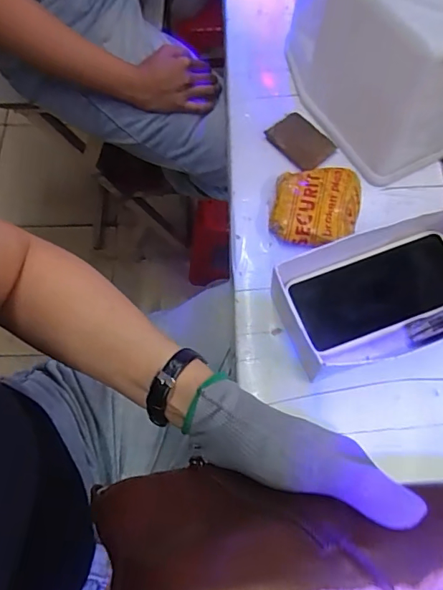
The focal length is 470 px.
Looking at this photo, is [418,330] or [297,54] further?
[297,54]

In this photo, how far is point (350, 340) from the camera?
41.9 cm

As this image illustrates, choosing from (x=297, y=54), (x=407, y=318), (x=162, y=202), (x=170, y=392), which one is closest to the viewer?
(x=170, y=392)

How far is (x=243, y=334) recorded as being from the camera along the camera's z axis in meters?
0.440

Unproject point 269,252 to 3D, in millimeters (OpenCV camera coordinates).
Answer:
(49, -43, 477)

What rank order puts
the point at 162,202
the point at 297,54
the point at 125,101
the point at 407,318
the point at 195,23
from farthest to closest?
the point at 162,202, the point at 195,23, the point at 125,101, the point at 297,54, the point at 407,318

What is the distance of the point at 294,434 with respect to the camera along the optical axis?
0.868 feet

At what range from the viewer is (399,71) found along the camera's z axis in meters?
0.414

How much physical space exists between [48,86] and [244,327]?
505mm

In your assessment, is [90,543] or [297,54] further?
[297,54]

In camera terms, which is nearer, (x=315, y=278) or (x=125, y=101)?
(x=315, y=278)

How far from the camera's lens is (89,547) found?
0.380 meters

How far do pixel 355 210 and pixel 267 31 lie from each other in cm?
29.9

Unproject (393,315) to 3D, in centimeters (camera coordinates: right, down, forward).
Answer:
(15.6, 1.9, 42.6)

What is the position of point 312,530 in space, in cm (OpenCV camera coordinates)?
(4.3, 11.0, 21.8)

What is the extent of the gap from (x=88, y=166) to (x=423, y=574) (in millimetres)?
1402

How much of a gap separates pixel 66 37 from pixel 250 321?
459mm

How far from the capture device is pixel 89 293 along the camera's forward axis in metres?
0.331

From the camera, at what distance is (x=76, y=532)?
0.383 m

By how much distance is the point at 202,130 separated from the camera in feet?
2.342

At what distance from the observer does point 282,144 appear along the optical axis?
0.519 meters

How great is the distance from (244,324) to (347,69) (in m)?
0.286

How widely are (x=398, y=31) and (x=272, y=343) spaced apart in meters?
0.288
